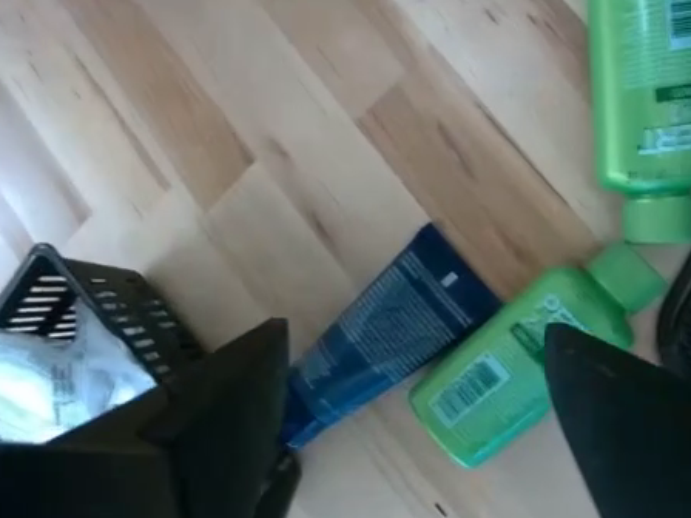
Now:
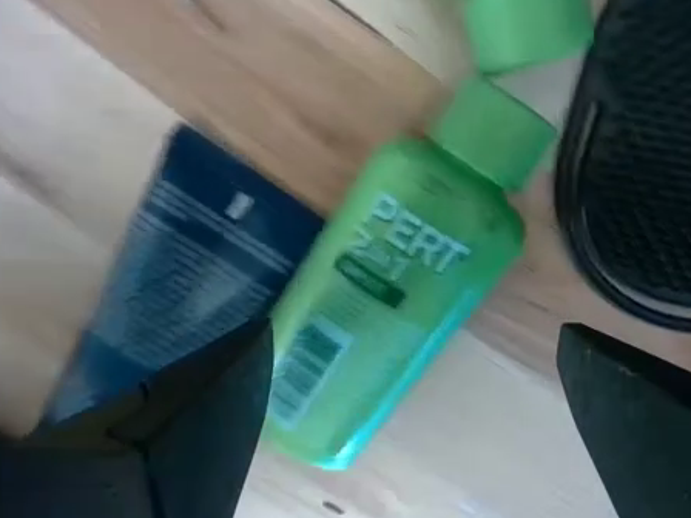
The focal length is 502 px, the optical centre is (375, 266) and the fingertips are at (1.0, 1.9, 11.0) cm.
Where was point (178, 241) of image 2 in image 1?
[408, 290]
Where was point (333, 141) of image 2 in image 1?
[520, 255]
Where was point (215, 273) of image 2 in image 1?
[424, 315]
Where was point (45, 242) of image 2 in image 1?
[318, 269]
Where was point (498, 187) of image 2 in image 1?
[624, 309]
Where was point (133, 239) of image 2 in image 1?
[383, 281]
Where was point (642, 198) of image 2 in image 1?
out of view
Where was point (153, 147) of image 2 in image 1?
[407, 231]
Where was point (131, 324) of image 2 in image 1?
[367, 331]
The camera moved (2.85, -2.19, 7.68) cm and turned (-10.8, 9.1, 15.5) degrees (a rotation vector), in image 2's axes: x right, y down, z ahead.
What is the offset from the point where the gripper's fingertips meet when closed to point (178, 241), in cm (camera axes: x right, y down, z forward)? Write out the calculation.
In image 1: (408, 290)
Lens distortion: small
With the camera's turn undone = (408, 290) rotated by (10.8, -9.1, -15.5) degrees = (321, 197)
Disparity in x = 321 − 178 = 143 px
Pixels from centre = 321 − 375 = -54 px
Depth = (focal length × move right − pixels from centre × move ahead) / disparity = (502 × 2.85 − (-54) × 7.68) / 143 = (1430.7 − (-414.72)) / 143 = 1845.42 / 143 = 12.9 cm
Right of the camera = (x − centre x) × depth / focal length = (178 − 375) × 12.9 / 502 = -5.1 cm
Down from the camera = (y − centre y) × depth / focal length = (241 − 266) × 12.9 / 502 = -0.6 cm
Offset = (right, down, depth) − fingertips = (-5.1, -0.6, 12.9) − (1.0, 1.9, 11.0) = (-6.1, -2.5, 1.9) cm
Would closing now pinch that exact spot? no
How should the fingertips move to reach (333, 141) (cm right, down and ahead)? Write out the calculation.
In image 1: (520, 255)
Lens distortion: small
With the camera's turn undone = (520, 255) rotated by (10.8, -9.1, -15.5) degrees = (419, 134)
Disparity in x = 419 − 333 = 86 px
Pixels from centre = 419 − 375 = 44 px
Depth = (focal length × move right − pixels from centre × move ahead) / disparity = (502 × 2.85 − 44 × 7.68) / 86 = (1430.7 − 337.92) / 86 = 1092.78 / 86 = 12.7 cm
Right of the camera = (x − centre x) × depth / focal length = (333 − 375) × 12.7 / 502 = -1.1 cm
Down from the camera = (y − centre y) × depth / focal length = (141 − 266) × 12.7 / 502 = -3.2 cm
Offset = (right, down, depth) − fingertips = (-1.1, -3.2, 12.7) − (1.0, 1.9, 11.0) = (-2.1, -5.1, 1.7) cm
Would closing now pinch that exact spot? no
